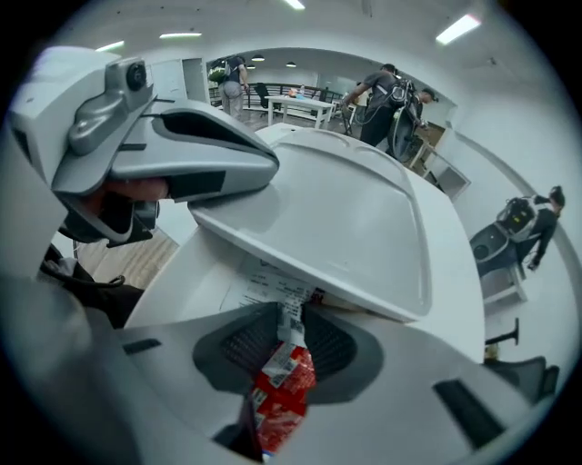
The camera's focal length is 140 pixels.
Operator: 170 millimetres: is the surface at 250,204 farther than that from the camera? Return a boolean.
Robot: false
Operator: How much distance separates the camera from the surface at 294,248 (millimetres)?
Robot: The surface at 294,248 sits about 79 millimetres away.
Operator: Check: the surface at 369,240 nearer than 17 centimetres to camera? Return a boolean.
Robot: true
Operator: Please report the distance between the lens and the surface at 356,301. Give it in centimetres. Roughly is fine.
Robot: It's about 7 centimetres away.
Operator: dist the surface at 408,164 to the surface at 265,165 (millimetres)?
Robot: The distance is about 4156 millimetres.
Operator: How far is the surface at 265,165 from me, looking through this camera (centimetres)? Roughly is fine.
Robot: About 9 centimetres from the camera.
